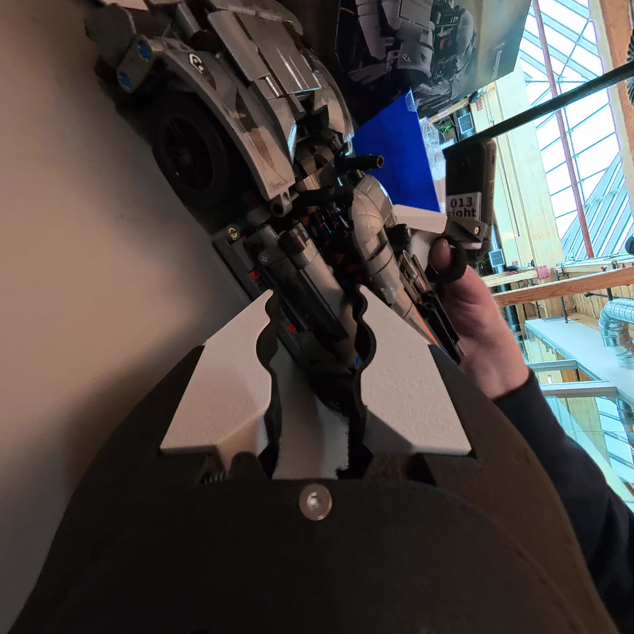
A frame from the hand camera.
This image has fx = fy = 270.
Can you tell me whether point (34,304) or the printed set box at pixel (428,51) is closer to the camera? Point (34,304) is the nearer one.
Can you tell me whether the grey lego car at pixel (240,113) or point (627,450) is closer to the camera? The grey lego car at pixel (240,113) is the nearer one.
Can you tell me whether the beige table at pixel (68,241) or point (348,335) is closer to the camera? The beige table at pixel (68,241) is the nearer one.
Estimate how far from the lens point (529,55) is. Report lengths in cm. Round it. The camera is 467 centimeters from point (529,55).
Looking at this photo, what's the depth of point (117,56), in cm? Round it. I'd say 10 centimeters.
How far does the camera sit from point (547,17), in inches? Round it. About 172 inches from the camera.
